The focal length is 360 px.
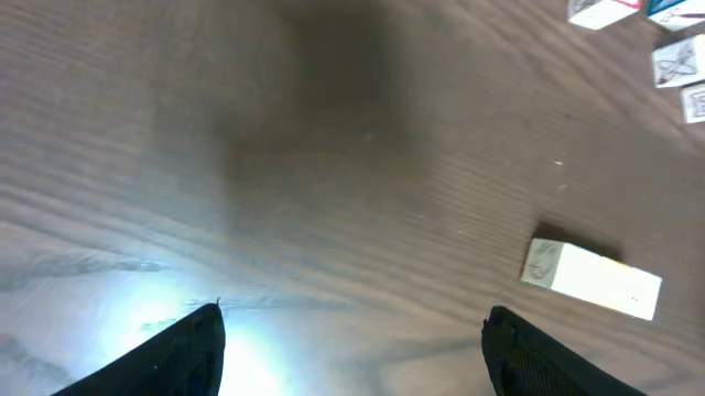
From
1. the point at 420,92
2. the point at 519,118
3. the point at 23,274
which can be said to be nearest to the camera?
the point at 23,274

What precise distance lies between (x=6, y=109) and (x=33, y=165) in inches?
1.06

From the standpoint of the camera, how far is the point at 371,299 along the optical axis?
213mm

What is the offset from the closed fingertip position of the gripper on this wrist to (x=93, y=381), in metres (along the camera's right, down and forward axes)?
(-0.041, -0.004, -0.038)

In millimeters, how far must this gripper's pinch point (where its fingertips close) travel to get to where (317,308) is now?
114

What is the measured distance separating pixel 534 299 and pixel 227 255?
0.678ft

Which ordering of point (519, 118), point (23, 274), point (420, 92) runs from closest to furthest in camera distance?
point (23, 274) < point (420, 92) < point (519, 118)

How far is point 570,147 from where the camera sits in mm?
258

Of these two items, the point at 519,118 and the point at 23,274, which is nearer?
the point at 23,274

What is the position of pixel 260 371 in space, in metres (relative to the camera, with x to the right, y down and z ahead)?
(-0.052, 0.094, 0.194)

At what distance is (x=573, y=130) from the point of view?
25.9 cm

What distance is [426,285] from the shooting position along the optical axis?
22.4 centimetres

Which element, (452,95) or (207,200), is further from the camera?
(452,95)

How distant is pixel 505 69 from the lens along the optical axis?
0.241 m

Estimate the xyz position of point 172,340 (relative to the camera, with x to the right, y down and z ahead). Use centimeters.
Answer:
(-3.7, 2.9, 7.2)

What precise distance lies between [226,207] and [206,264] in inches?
1.23

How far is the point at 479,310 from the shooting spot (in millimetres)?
236

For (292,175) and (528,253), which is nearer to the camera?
(292,175)

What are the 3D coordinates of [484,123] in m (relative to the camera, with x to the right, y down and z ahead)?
(0.085, -0.050, 0.236)

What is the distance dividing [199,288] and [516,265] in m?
0.200

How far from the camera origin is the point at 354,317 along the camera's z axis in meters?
0.210

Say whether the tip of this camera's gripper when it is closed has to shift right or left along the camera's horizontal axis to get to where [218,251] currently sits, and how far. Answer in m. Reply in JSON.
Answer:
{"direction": "left", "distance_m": 0.071}

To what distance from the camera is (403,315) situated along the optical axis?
8.65 inches

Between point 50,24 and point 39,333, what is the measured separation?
5.67 inches

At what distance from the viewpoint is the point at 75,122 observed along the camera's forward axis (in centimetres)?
16.8

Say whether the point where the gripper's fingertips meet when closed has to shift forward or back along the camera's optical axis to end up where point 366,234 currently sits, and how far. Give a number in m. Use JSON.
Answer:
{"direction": "forward", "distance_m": 0.117}

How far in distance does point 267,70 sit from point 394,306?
0.509 ft
